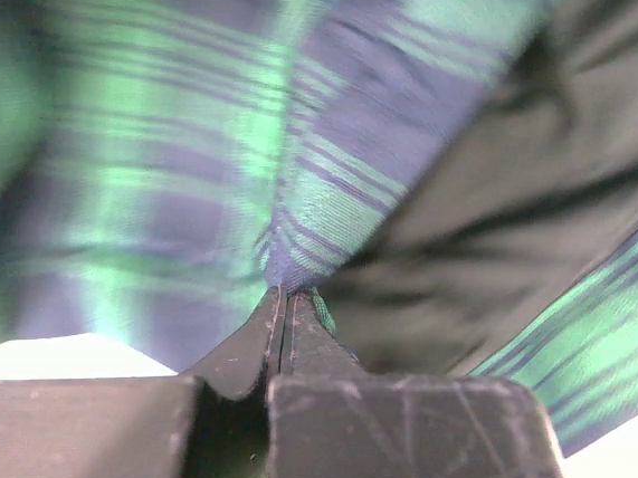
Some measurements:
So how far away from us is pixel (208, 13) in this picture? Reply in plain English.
The depth of pixel (208, 13) is 174 mm.

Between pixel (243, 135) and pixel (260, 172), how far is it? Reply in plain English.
The distance of pixel (260, 172) from pixel (243, 135) is about 17 mm.

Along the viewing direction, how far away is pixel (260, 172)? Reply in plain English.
Pixel (260, 172) lies at roughly 179 mm from the camera.

